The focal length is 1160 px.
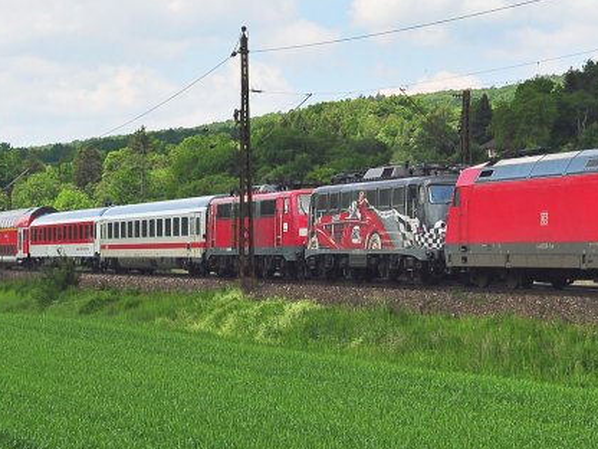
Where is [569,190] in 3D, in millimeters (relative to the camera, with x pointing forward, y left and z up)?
(30074, -7146, 882)

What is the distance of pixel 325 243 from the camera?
4485 cm

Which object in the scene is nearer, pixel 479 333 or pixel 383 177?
pixel 479 333

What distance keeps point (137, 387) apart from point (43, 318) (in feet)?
72.0

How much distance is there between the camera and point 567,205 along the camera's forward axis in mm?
30232

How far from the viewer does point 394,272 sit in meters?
41.3

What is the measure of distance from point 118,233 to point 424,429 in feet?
176

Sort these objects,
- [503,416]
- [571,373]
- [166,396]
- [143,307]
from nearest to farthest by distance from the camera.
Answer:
[503,416]
[166,396]
[571,373]
[143,307]

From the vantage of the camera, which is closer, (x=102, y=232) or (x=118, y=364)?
(x=118, y=364)

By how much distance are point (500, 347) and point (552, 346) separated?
1.34 metres

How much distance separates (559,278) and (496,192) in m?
3.11

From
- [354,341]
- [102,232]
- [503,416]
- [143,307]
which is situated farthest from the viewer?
[102,232]

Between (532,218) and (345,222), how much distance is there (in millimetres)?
12399

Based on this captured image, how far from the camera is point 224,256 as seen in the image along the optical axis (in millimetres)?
54399

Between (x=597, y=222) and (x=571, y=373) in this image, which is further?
(x=597, y=222)

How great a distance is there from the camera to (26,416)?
16449 mm

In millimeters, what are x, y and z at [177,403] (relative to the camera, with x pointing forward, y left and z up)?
(17655, 1798, -2673)

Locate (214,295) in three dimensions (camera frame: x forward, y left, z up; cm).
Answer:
(3808, 270, -230)

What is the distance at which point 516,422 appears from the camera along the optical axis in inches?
595

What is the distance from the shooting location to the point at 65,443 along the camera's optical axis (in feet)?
45.8

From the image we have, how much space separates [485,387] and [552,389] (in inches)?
43.8

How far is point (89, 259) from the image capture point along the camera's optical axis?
72.2 metres

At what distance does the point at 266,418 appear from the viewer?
1592 centimetres
